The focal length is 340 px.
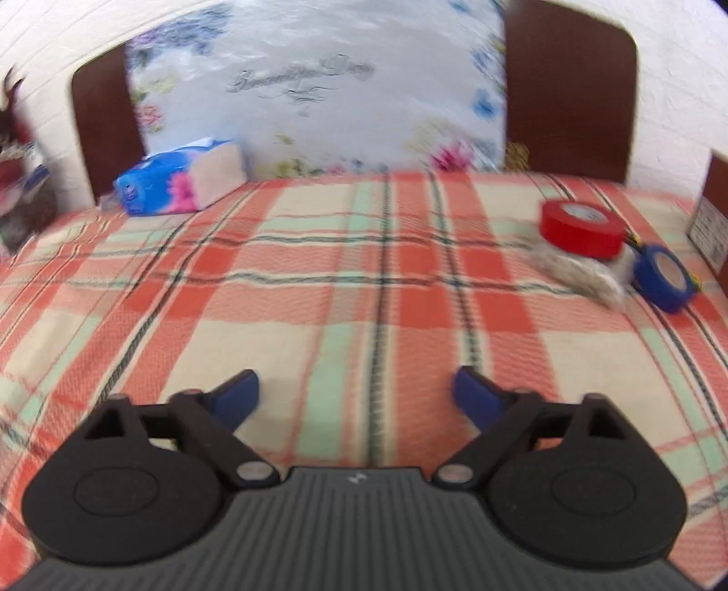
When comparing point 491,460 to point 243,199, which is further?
point 243,199

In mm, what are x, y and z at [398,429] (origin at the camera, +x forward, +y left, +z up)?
(137, -19, -57)

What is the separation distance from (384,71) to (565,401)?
369mm

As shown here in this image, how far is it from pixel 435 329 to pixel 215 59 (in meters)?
0.404

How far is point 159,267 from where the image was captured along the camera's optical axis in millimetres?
254

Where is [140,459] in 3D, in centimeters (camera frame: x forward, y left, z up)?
(5.6, 4.5, -3.5)

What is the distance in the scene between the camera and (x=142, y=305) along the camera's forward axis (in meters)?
0.217

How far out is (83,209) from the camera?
0.462 m

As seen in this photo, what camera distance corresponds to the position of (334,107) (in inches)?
14.10

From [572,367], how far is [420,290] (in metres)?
0.102

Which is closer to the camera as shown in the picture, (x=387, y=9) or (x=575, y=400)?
(x=575, y=400)

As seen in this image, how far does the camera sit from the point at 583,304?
0.187 meters

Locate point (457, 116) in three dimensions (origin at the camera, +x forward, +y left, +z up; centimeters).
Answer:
(35.1, -12.2, 21.2)

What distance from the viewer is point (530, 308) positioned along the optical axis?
18.8 cm

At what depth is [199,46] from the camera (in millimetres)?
309

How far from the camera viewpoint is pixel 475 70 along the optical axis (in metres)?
0.313

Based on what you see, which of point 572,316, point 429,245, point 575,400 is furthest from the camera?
point 429,245

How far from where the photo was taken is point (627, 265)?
189 millimetres

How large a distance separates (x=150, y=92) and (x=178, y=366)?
0.403 m

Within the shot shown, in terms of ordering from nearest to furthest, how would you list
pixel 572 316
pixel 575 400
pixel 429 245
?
pixel 575 400, pixel 572 316, pixel 429 245

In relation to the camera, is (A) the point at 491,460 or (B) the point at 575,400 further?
(B) the point at 575,400

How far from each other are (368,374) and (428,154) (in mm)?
318

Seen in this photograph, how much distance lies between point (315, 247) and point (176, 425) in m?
0.189
